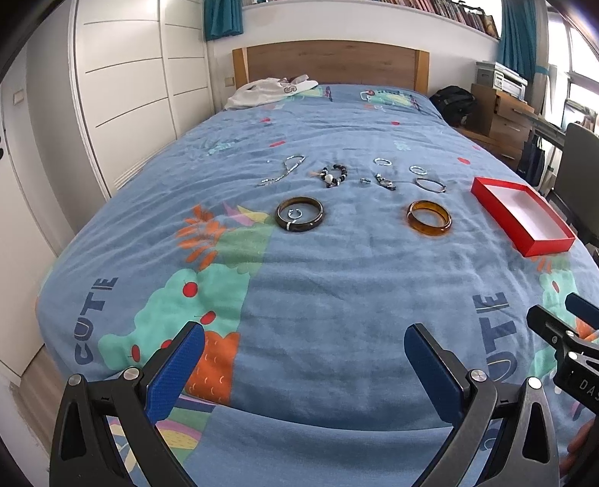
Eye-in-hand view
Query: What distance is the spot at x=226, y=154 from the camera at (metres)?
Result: About 0.588 metres
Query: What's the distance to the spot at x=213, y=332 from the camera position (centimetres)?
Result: About 22.6 centimetres
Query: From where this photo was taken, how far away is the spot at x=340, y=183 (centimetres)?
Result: About 41.9 centimetres
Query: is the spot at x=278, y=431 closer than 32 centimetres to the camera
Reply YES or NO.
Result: YES
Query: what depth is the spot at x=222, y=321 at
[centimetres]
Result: About 23.6 centimetres
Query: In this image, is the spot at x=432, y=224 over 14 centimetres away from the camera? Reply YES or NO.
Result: YES
